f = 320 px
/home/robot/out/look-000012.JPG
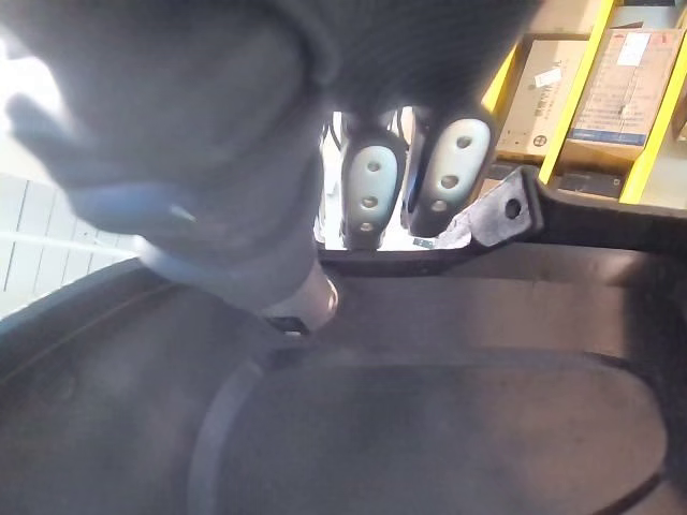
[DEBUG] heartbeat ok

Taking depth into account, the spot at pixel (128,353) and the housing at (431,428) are 3 inches apart.
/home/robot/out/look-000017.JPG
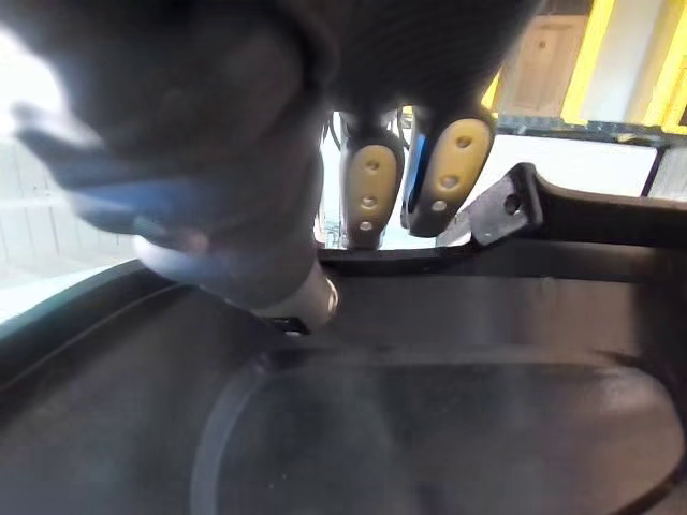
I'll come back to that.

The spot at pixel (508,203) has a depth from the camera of 4 inches.
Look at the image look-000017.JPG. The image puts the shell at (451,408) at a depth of 5 inches.
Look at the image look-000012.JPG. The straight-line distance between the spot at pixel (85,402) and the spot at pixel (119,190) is 2 inches.
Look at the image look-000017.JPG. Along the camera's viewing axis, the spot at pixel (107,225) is 2 inches out.
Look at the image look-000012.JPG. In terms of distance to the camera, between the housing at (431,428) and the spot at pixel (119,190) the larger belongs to the housing at (431,428).
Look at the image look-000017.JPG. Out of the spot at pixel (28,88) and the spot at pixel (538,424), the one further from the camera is the spot at pixel (538,424).
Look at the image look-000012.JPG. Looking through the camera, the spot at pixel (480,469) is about 3 inches away.
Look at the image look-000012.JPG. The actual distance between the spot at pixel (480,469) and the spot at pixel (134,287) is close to 4 inches.
